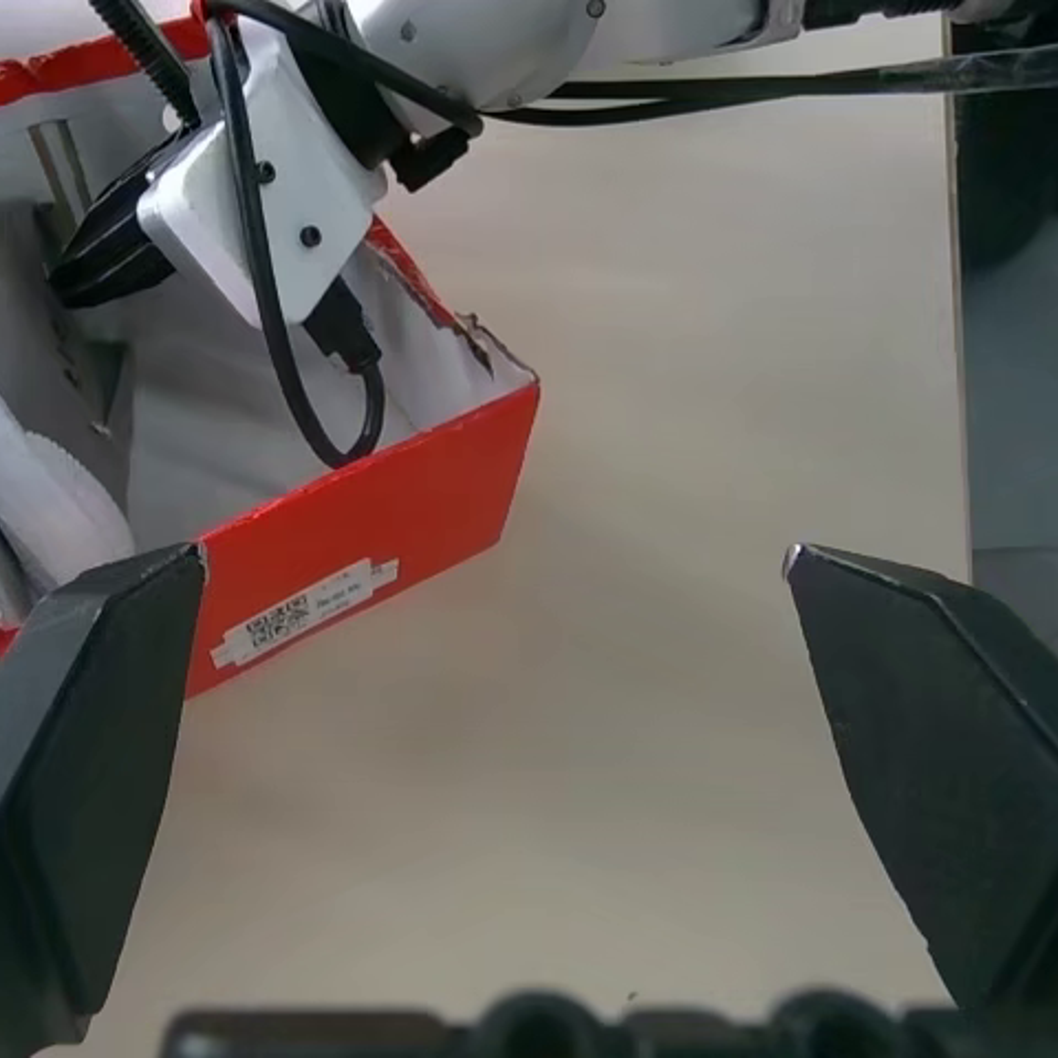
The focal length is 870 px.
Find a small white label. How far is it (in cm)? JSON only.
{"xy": [300, 616], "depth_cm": 25.9}
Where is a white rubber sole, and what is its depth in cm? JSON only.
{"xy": [34, 472], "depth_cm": 22.8}
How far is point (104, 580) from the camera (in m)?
0.085
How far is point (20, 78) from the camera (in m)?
0.284
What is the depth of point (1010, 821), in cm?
6.7
